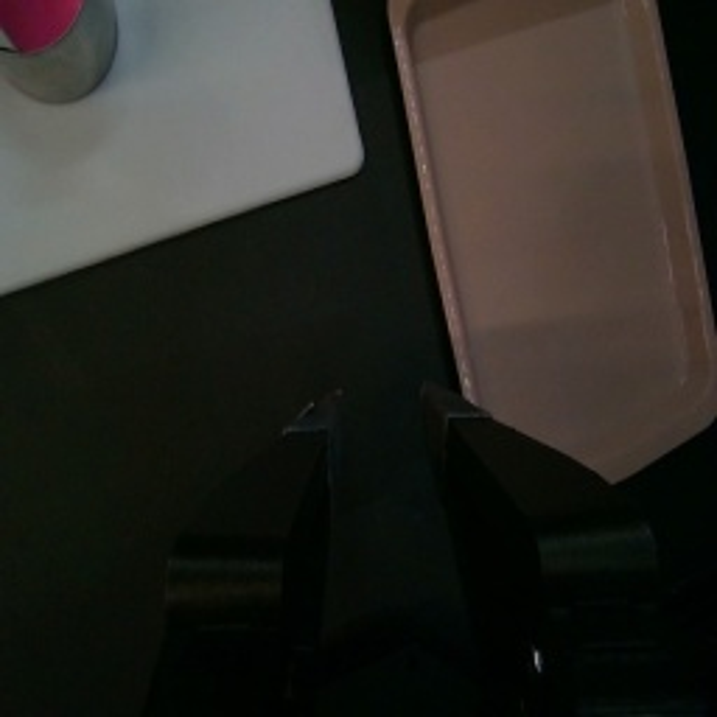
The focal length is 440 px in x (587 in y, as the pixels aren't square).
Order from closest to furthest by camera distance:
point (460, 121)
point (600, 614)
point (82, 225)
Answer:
point (600, 614) < point (82, 225) < point (460, 121)

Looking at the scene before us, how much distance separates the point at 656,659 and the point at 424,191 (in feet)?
0.545

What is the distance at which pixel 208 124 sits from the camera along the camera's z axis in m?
0.200

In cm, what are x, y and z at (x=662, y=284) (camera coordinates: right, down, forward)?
(16.5, -3.0, 23.6)

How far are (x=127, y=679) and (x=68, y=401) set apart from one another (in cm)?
9.8

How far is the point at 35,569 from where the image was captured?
192mm

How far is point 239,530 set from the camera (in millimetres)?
76

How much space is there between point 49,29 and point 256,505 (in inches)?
6.62

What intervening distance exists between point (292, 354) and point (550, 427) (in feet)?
0.443

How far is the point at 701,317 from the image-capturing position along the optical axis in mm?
231

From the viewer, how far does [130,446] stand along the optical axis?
198 mm

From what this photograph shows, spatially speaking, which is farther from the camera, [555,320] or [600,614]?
[555,320]

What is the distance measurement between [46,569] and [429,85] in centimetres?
24.6

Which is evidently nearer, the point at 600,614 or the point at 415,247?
the point at 600,614

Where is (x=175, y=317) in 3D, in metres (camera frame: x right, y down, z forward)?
(-0.084, -0.014, 0.201)

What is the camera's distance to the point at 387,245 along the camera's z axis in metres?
0.216

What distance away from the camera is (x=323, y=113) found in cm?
20.7

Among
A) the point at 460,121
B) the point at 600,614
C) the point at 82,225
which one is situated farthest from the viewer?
the point at 460,121

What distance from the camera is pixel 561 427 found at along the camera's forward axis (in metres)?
0.227

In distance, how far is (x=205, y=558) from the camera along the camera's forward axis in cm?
7.1

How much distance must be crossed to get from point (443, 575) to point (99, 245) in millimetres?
200

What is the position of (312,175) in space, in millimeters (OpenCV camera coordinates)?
(-22, -65, 206)

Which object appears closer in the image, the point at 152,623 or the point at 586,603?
the point at 586,603
